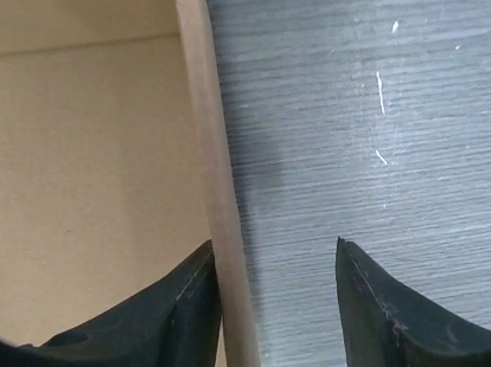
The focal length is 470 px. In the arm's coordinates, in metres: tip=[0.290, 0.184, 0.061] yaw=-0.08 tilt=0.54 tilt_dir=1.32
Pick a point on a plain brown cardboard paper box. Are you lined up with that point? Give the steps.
Plain brown cardboard paper box: at (57, 186)
Spot straight below the gripper: (267, 198)
Error right in the image ≈ -0.082 m
Error up in the image ≈ 0.008 m
Image right, in the arm's axes = (cos(yaw), sin(yaw)) = (cos(-0.08), sin(-0.08)) = (0.997, -0.080)
Image up, in the arm's axes = (-sin(yaw), cos(yaw)) = (0.080, 0.997)
Move = error right × image right + error up × image up = -0.082 × (0.997, -0.080) + 0.008 × (0.080, 0.997) = (-0.081, 0.015) m
New position = tip + move = (0.290, 0.184) + (-0.081, 0.015) = (0.209, 0.199) m
Length of the move = √((-0.081)² + 0.015²) = 0.082 m
Lined up (within 0.02 m)? 0.082 ≥ 0.02, so no
